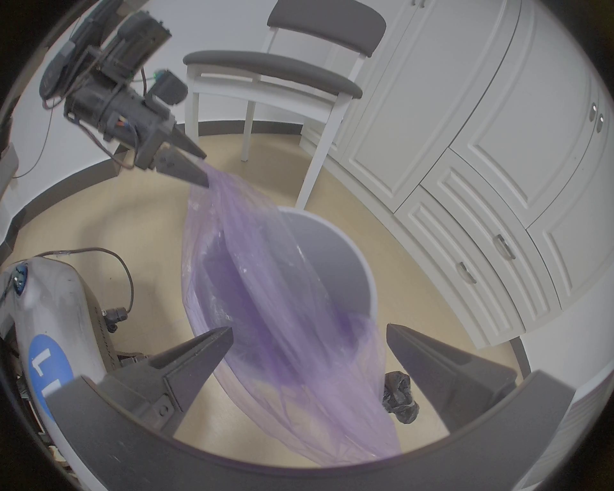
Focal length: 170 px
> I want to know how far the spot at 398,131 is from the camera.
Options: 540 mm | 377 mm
540 mm
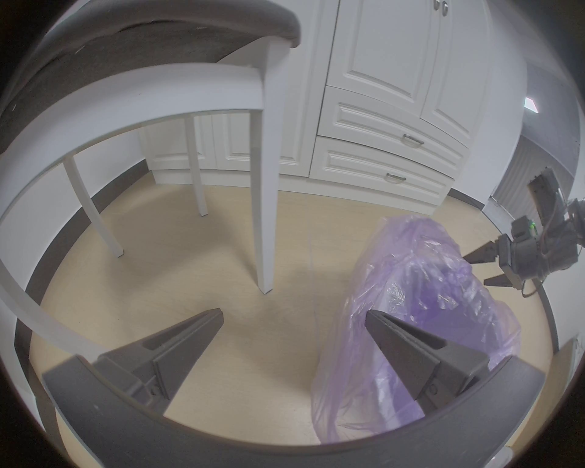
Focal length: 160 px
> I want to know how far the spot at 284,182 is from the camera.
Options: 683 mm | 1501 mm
683 mm
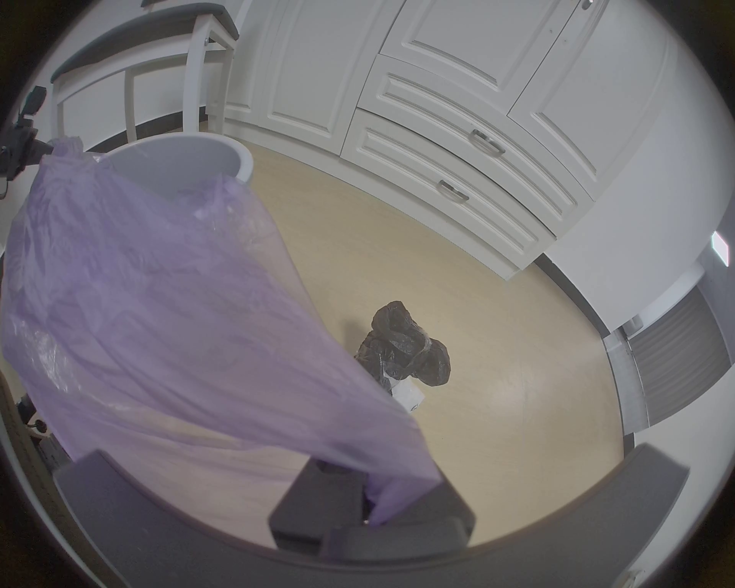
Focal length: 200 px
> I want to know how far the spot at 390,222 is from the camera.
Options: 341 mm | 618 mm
618 mm
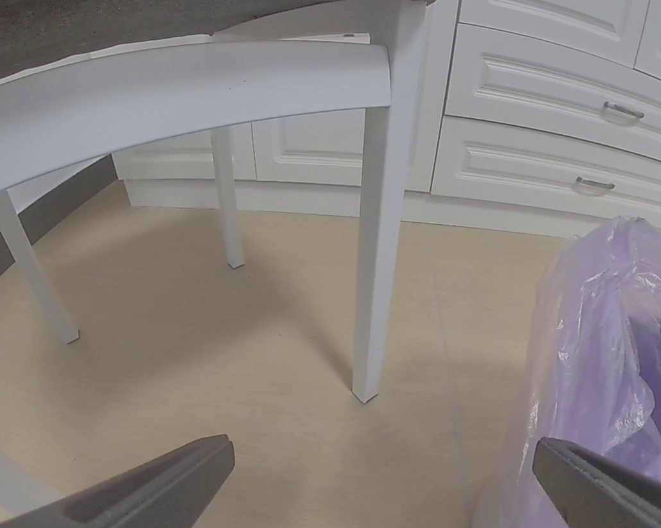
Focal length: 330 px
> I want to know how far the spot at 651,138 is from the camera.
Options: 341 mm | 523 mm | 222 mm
523 mm
